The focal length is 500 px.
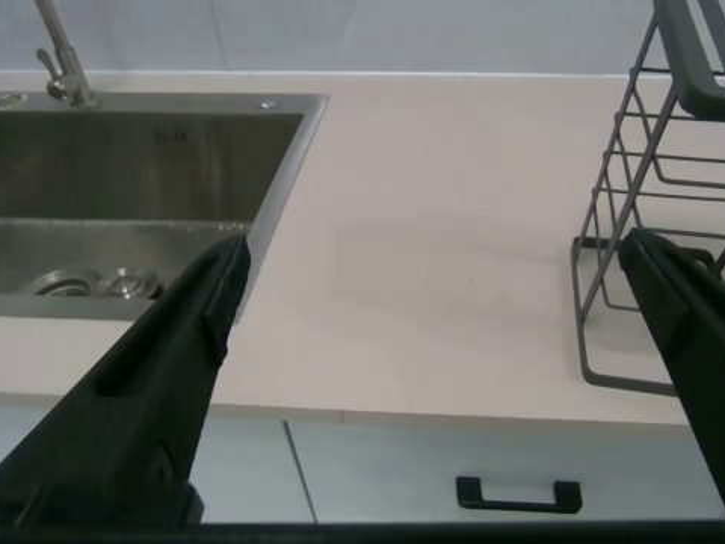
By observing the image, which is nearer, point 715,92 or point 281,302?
point 715,92

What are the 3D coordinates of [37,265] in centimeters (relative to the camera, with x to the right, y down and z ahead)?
(-43.1, -0.9, 69.0)

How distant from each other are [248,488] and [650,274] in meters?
0.411

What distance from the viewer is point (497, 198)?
48.1 cm

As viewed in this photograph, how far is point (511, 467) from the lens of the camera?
37.3 centimetres

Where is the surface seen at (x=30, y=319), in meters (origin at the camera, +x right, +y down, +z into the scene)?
(-0.252, 0.037, 0.395)

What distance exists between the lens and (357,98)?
67.0 centimetres

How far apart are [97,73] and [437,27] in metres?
0.502

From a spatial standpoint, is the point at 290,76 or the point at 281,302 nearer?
the point at 281,302

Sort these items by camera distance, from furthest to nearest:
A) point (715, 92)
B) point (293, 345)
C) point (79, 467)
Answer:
point (293, 345), point (715, 92), point (79, 467)

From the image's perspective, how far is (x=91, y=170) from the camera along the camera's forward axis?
0.708 meters

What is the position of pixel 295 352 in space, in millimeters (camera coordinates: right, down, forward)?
(-47, 57, 354)

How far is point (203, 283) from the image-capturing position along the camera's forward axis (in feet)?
0.358

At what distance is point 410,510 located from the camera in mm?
441

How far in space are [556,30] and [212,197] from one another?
1.760 ft

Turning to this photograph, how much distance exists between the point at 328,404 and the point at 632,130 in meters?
0.512

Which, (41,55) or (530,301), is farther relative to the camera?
(41,55)

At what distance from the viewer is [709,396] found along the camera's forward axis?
0.293ft

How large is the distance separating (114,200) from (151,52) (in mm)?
224

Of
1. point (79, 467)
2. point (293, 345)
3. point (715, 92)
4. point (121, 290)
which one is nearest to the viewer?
point (79, 467)

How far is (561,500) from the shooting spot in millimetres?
386

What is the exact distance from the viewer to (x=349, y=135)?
0.592m

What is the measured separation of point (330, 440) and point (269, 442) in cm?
4.6
